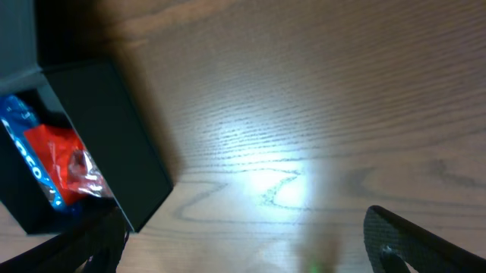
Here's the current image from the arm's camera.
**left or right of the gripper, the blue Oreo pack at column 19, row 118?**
left

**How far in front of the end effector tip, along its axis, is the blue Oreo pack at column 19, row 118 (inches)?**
~8.5 in

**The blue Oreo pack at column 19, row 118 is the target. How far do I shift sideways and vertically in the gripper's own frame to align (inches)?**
11.1 in left and 1.5 in down

